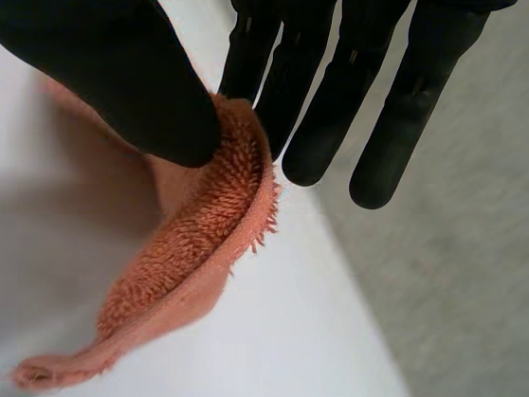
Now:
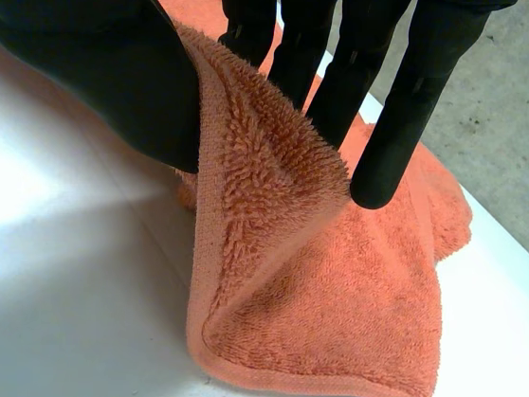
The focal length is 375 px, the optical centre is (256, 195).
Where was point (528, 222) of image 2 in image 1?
[358, 257]
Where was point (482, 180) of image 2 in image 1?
[334, 213]
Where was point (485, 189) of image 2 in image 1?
[335, 221]
